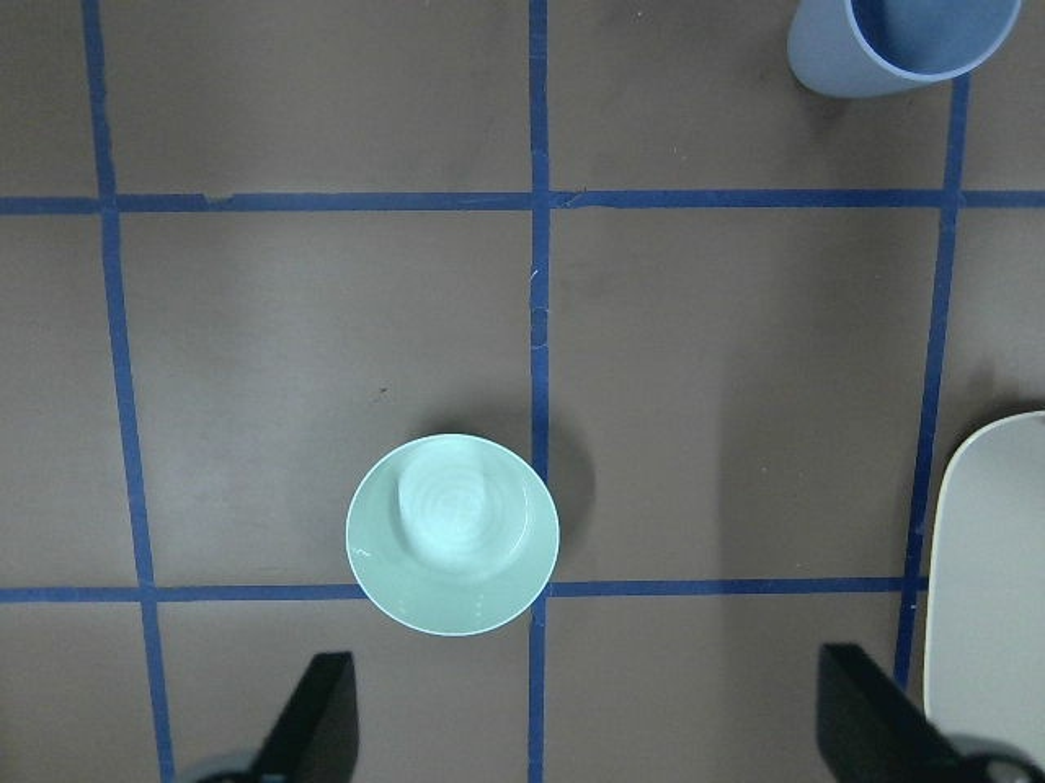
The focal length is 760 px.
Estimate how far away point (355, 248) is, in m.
0.438
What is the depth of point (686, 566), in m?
0.479
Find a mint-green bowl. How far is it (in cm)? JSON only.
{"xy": [451, 529], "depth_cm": 47.1}
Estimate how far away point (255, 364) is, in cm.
45.0
